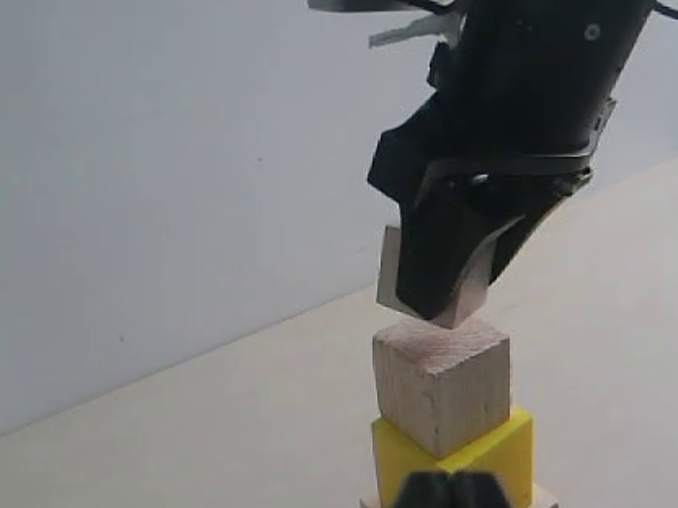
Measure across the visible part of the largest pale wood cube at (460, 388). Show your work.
True size: about 6.6 cm
Endpoints: (377, 390), (509, 387)
Size in the image = sqrt((509 - 377)^2 + (390 - 387)^2) = 132 px
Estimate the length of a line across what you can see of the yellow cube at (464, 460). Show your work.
True size: about 8.2 cm
Endpoints: (376, 460), (531, 460)
Size in the image = 531 - 376 = 155 px
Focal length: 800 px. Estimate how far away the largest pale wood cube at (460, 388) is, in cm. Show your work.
Depth = focal length * true size / size in the image = 800 * 6.6 / 132 = 40.0 cm
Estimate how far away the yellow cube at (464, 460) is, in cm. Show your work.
Depth = focal length * true size / size in the image = 800 * 8.2 / 155 = 42.3 cm
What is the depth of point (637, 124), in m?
1.048
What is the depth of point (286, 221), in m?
0.756
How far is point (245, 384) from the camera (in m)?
0.704
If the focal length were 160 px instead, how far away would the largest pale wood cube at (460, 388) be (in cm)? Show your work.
Depth = focal length * true size / size in the image = 160 * 6.6 / 132 = 8.0 cm
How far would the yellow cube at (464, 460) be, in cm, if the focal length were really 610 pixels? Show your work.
Depth = focal length * true size / size in the image = 610 * 8.2 / 155 = 32.3 cm
